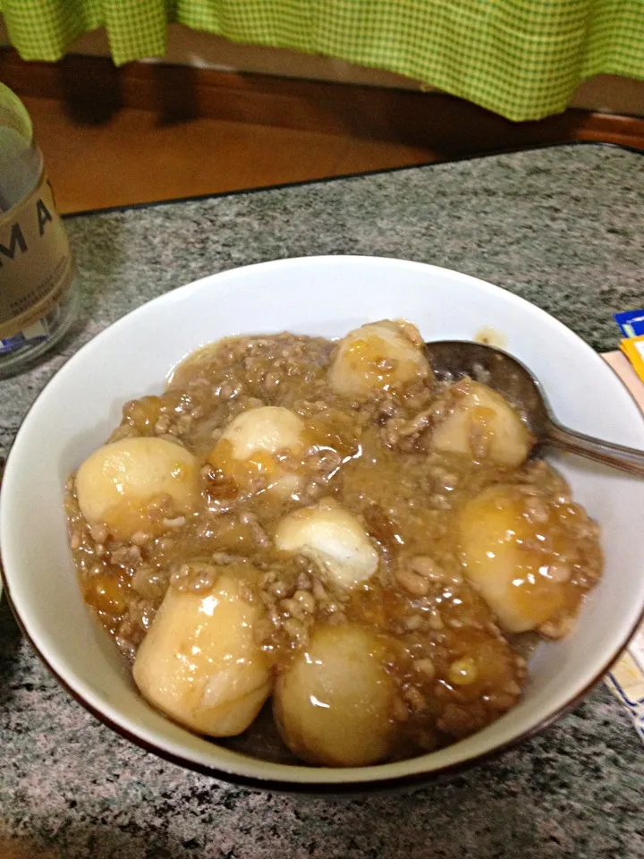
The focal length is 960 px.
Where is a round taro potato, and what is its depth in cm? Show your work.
Pixel: (206, 659)
Edges: (202, 732), (222, 571)
Size in the image = √((222 − 202)² + (732 − 571)²) = 162 px
Actual size ≈ 4.3 cm
Depth = focal length × actual size / size in the image = 960 × 4.3 / 162 = 25.5 cm
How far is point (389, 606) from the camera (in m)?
0.27
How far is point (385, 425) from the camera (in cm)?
31.3
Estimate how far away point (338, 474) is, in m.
0.30
